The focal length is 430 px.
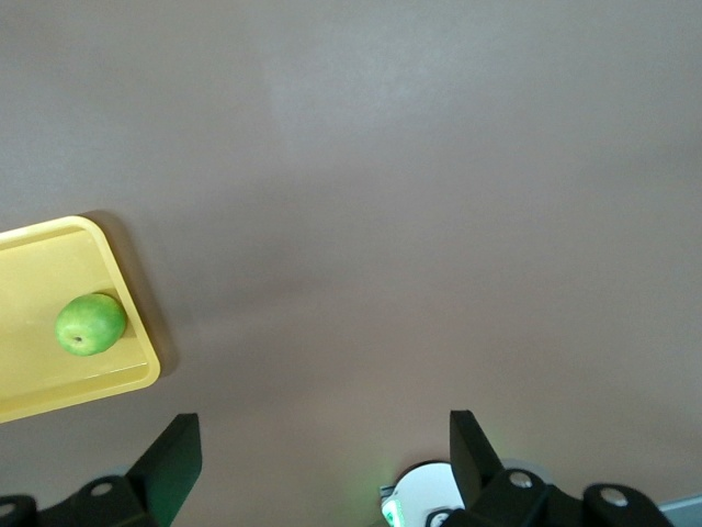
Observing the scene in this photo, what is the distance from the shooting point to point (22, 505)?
97 millimetres

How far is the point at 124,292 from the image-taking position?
0.577m

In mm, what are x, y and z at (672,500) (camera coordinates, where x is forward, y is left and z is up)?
(811, -614, -451)

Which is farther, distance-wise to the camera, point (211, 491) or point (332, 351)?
point (211, 491)

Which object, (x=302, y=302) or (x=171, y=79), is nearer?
(x=171, y=79)

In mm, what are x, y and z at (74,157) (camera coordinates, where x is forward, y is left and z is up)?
(549, 365, 141)

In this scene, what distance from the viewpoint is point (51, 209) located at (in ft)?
1.860

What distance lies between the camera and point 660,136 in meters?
0.591

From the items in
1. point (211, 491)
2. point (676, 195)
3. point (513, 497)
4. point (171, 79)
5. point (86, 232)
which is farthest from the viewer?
point (211, 491)

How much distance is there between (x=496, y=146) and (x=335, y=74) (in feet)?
0.779

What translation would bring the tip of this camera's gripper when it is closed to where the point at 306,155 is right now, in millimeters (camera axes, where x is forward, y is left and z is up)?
(404, 52, 207)

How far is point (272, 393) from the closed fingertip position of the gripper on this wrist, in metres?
0.548

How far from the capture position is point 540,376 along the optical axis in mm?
703

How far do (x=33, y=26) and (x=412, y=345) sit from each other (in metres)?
0.648

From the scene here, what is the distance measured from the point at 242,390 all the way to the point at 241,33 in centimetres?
50.9

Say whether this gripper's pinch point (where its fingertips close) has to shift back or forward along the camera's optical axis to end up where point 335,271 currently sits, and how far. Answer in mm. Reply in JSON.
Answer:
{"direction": "forward", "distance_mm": 458}

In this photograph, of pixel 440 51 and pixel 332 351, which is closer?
pixel 440 51

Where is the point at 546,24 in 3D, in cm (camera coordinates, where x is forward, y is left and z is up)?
(53.7, -24.7, 30.7)

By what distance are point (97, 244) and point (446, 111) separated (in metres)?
0.495

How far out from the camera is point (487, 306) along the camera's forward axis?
65.6 cm

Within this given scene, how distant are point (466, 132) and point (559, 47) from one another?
157mm

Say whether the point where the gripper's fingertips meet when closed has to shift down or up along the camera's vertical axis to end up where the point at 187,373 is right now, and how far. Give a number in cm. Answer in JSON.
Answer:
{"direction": "down", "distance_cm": 10.9}

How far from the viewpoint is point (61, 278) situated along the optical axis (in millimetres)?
591

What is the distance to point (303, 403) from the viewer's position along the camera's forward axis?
68.8cm

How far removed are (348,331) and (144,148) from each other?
0.381m

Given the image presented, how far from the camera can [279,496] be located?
74.5 centimetres

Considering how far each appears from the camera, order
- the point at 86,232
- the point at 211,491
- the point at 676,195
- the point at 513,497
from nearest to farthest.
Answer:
1. the point at 513,497
2. the point at 86,232
3. the point at 676,195
4. the point at 211,491
